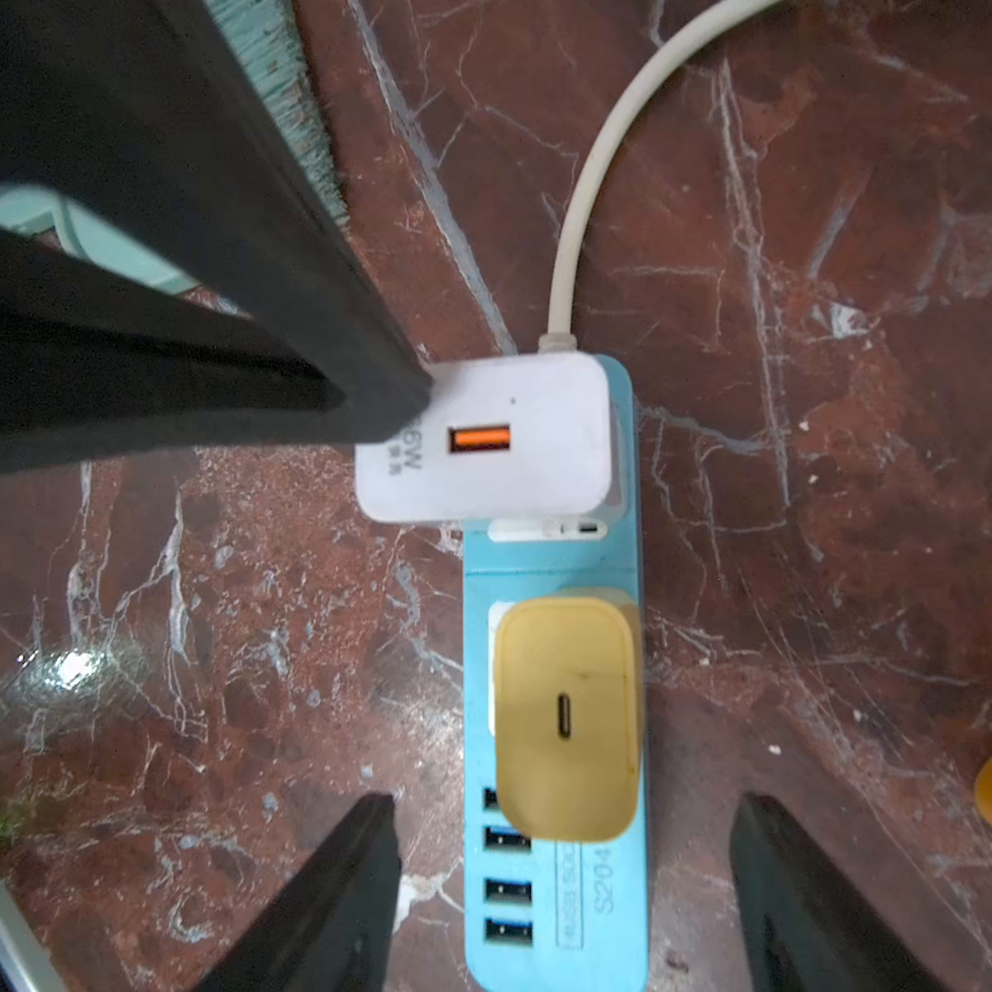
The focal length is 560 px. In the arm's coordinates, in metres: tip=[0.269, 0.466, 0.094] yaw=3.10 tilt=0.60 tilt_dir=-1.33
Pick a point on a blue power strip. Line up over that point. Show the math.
Blue power strip: at (557, 900)
Where the gripper would land: (577, 794)
Gap right in the image ≈ -0.012 m
Gap up in the image ≈ -0.041 m
Image right, in the arm's axes = (cos(yaw), sin(yaw)) = (cos(3.10), sin(3.10)) = (-0.999, 0.042)
Image up, in the arm's axes = (-sin(yaw), cos(yaw)) = (-0.042, -0.999)
Move = gap right × image right + gap up × image up = -0.012 × (-0.999, 0.042) + (-0.041) × (-0.042, -0.999) = (0.014, 0.040) m
Target = tip + move = (0.269, 0.466) + (0.014, 0.040) = (0.283, 0.506) m
Distance to move = √(0.014² + 0.040²) = 0.042 m
Lined up to begin with (within 0.02 m)? 0.042 ≥ 0.02, so no
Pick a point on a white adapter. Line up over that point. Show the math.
White adapter: at (507, 445)
Where the gripper would land: (577, 794)
Gap right in the image ≈ -0.012 m
Gap up in the image ≈ 0.061 m
Image right, in the arm's axes = (cos(yaw), sin(yaw)) = (cos(3.10), sin(3.10)) = (-0.999, 0.042)
Image up, in the arm's axes = (-sin(yaw), cos(yaw)) = (-0.042, -0.999)
Move = gap right × image right + gap up × image up = -0.012 × (-0.999, 0.042) + 0.061 × (-0.042, -0.999) = (0.009, -0.061) m
Target = tip + move = (0.269, 0.466) + (0.009, -0.061) = (0.278, 0.405) m
Distance to move = √(0.009² + (-0.061)²) = 0.062 m
Lined up to begin with (within 0.02 m)? 0.062 ≥ 0.02, so no
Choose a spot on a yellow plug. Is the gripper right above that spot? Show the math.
Yellow plug: at (568, 642)
Where the gripper would land: (577, 794)
Gap right in the image ≈ -0.002 m
Gap up in the image ≈ 0.027 m
Image right, in the arm's axes = (cos(yaw), sin(yaw)) = (cos(3.10), sin(3.10)) = (-0.999, 0.042)
Image up, in the arm's axes = (-sin(yaw), cos(yaw)) = (-0.042, -0.999)
Move = gap right × image right + gap up × image up = -0.002 × (-0.999, 0.042) + 0.027 × (-0.042, -0.999) = (0.001, -0.027) m
Target = tip + move = (0.269, 0.466) + (0.001, -0.027) = (0.270, 0.439) m
Distance to move = √(0.001² + (-0.027)²) = 0.027 m
Lined up (within 0.02 m)? 0.027 ≥ 0.02, so no
